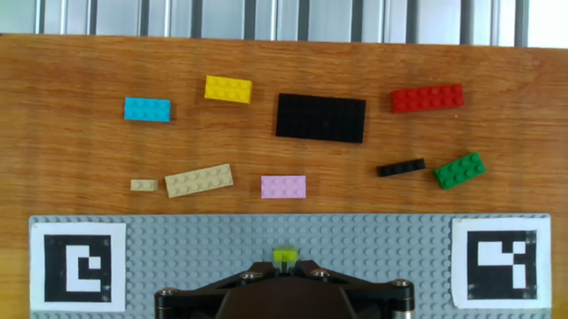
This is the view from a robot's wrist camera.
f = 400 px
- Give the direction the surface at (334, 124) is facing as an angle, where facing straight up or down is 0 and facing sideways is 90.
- 1 deg
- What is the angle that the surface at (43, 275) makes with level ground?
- 0 deg
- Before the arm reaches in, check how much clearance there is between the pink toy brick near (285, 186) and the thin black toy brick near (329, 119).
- 3 centimetres
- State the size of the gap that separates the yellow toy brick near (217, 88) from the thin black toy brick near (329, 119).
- 2 centimetres
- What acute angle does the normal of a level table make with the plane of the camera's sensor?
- 88 deg
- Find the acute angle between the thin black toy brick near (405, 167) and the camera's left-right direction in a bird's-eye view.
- 11 deg
